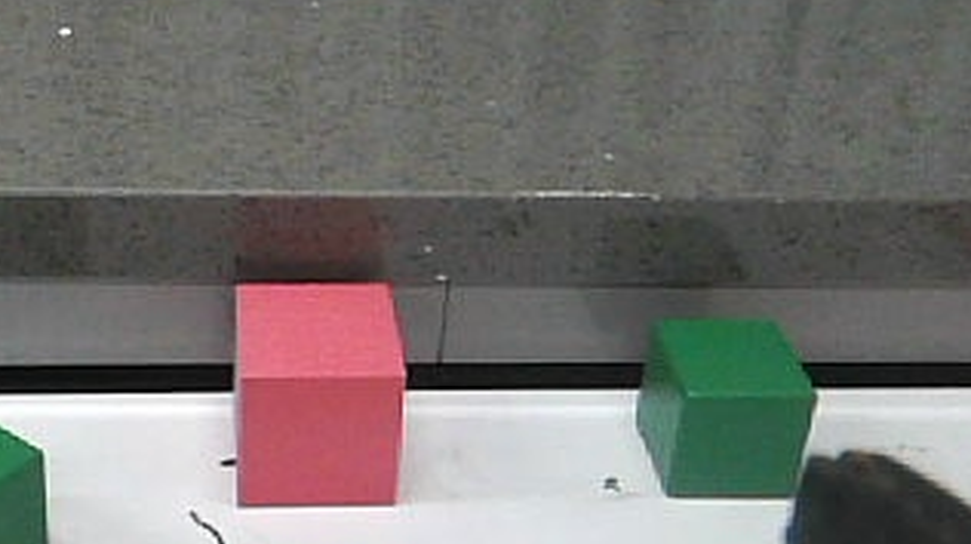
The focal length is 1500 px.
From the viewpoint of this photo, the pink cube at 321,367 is 21 inches away.
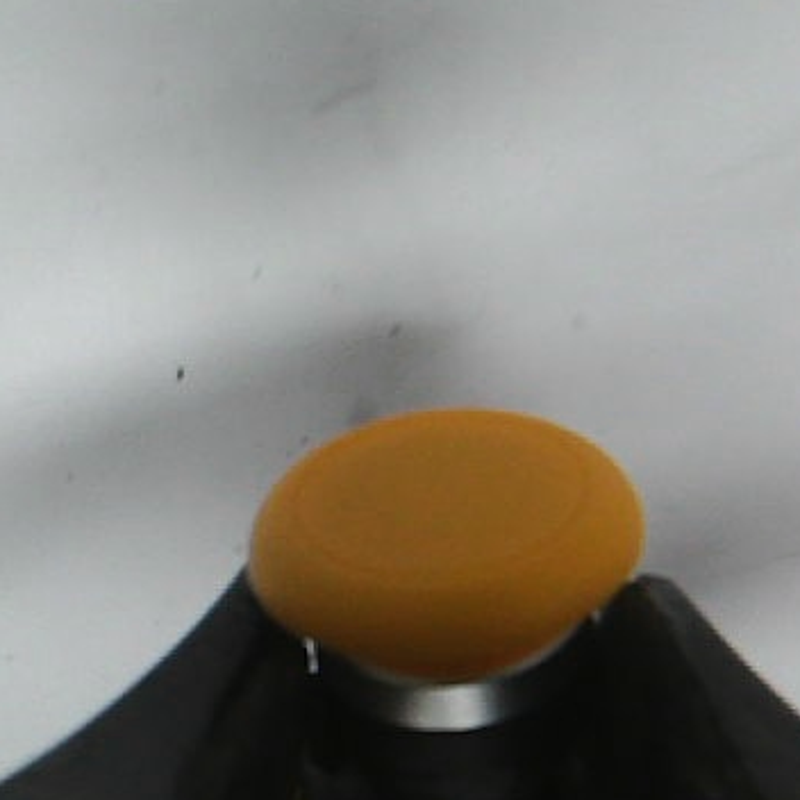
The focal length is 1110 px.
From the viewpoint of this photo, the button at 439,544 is 4 inches away.
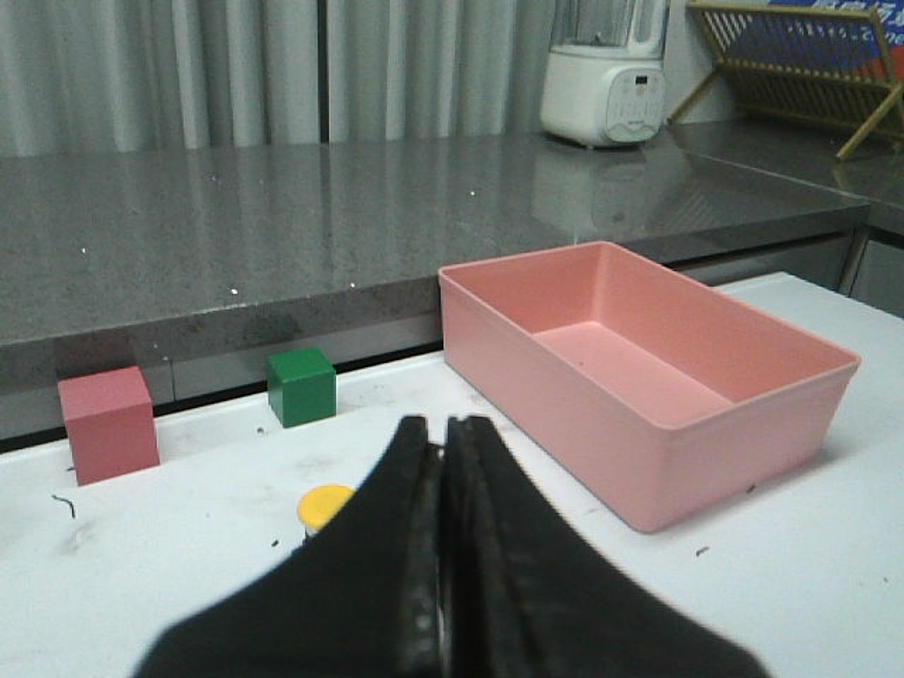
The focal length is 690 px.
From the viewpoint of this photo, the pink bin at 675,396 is 28 inches away.
